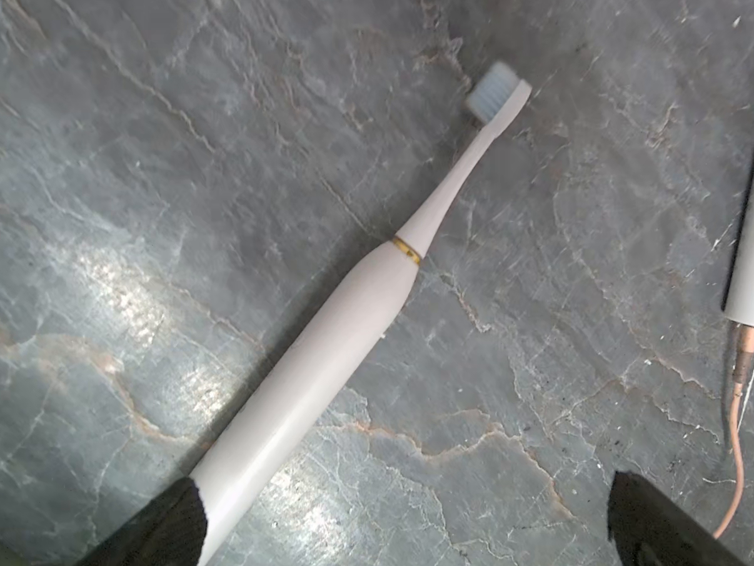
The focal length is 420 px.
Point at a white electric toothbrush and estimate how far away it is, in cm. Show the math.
Position in the image: (283, 408)
Endpoints: (327, 299), (380, 338)
Apparent span = √((380 − 327)² + (338 − 299)²) = 66 px
True span ≈ 2.3 cm
Distance from the camera = focal length × true span ÷ apparent span = 420 × 2.3 ÷ 66 = 14.6 cm
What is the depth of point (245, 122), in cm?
14.4
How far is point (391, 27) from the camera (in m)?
0.152
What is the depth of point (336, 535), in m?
0.186
